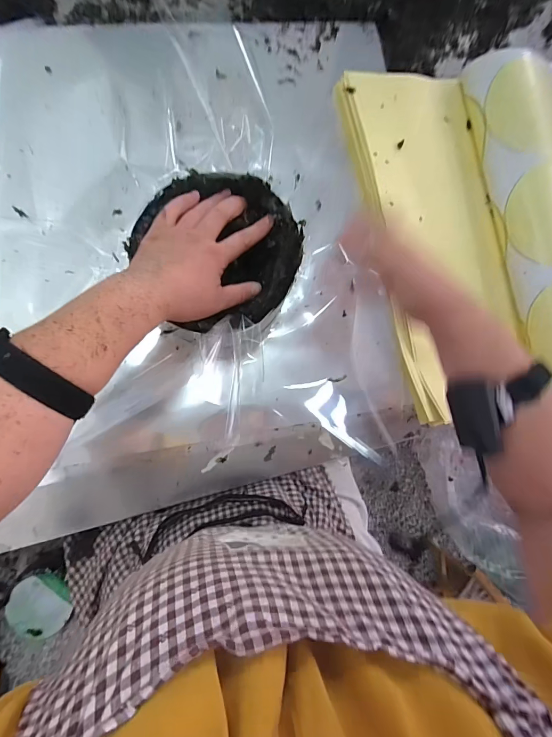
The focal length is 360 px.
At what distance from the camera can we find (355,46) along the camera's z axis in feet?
1.750

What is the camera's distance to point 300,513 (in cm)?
44.5

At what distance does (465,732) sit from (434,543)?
3.726ft

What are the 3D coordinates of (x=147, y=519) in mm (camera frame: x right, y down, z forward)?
(-163, 191, 461)

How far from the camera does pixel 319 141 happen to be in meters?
0.508

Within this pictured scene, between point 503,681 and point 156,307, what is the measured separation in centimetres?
32.6

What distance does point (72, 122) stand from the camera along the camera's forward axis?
460mm

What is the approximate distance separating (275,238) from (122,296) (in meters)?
0.190

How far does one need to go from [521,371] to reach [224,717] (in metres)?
0.318

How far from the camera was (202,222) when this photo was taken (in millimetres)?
379

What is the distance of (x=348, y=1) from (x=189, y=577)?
2.476ft

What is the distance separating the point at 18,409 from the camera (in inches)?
9.17

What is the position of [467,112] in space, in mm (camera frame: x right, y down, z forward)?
(288, -384, 548)

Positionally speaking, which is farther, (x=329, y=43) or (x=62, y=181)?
(x=329, y=43)

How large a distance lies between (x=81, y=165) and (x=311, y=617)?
0.537 metres

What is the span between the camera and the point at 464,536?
1.073 m

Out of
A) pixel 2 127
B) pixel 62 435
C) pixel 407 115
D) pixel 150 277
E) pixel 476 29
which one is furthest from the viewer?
pixel 476 29

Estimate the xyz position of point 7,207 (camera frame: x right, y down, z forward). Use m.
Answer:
(-0.327, -0.196, 0.444)

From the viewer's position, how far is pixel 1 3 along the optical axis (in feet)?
1.533

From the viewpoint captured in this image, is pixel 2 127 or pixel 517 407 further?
pixel 2 127

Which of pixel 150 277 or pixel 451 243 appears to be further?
pixel 451 243

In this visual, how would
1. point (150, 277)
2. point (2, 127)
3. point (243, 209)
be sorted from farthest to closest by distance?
1. point (2, 127)
2. point (243, 209)
3. point (150, 277)

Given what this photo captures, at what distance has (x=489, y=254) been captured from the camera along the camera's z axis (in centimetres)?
52.8
